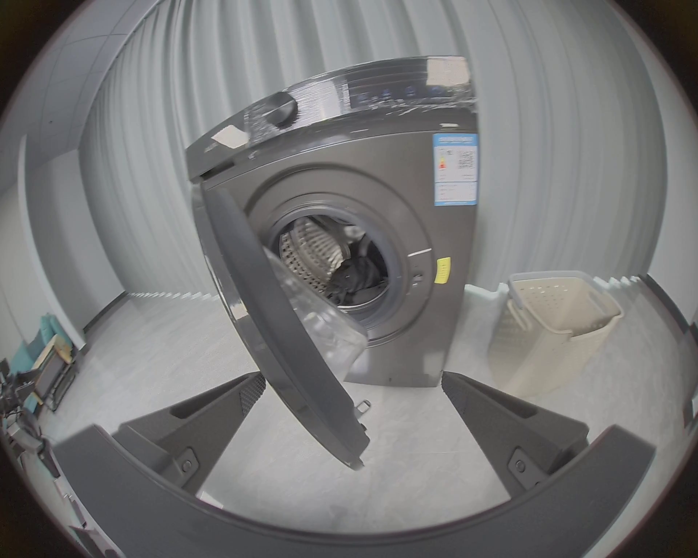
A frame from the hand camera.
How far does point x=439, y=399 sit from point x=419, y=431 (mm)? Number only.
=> 132
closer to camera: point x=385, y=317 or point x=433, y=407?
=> point x=385, y=317
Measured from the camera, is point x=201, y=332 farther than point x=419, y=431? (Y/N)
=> Y
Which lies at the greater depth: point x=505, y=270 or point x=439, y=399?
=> point x=505, y=270
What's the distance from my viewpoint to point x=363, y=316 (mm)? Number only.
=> 476
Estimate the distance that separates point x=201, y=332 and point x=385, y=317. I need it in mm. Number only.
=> 1251
